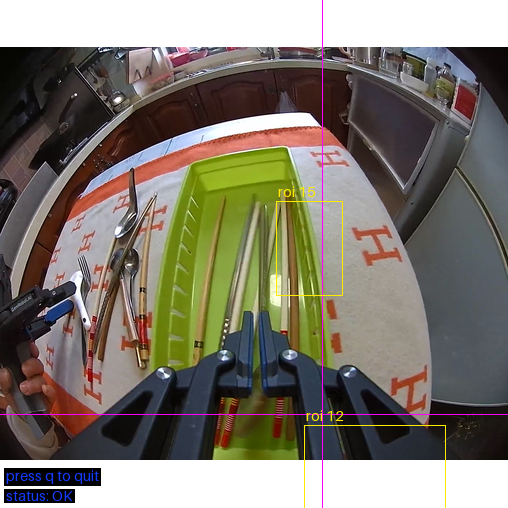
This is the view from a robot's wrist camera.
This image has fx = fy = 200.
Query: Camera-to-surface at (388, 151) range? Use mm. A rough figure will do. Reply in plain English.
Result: Measured from the camera, the surface at (388, 151) is 485 millimetres away.
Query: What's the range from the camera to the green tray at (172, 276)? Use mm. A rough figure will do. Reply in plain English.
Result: The green tray at (172, 276) has a depth from the camera of 149 millimetres.
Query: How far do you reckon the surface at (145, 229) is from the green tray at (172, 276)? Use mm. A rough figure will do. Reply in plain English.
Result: The distance from the surface at (145, 229) to the green tray at (172, 276) is 132 millimetres.
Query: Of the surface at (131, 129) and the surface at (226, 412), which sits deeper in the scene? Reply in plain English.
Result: Comparing the surface at (226, 412) and the surface at (131, 129), the more distant object is the surface at (131, 129).
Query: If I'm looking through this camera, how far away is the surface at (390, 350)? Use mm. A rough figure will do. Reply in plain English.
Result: The surface at (390, 350) is at a depth of 124 millimetres.
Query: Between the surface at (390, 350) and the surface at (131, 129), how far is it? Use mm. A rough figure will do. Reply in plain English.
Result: The distance from the surface at (131, 129) to the surface at (390, 350) is 1170 millimetres.
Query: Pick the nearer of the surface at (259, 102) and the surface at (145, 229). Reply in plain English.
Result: Looking at the surface at (259, 102) and the surface at (145, 229), the camera sits closer to the surface at (145, 229).
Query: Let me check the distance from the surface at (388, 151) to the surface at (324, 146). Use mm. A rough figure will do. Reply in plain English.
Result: Between the surface at (388, 151) and the surface at (324, 146), the distance is 489 millimetres.
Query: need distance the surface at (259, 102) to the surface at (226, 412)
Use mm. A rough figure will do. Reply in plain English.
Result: Measured in 3D, the distance from the surface at (259, 102) to the surface at (226, 412) is 1069 millimetres.
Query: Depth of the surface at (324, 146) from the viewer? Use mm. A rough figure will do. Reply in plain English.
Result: Seen from the camera, the surface at (324, 146) lies at a depth of 253 millimetres.
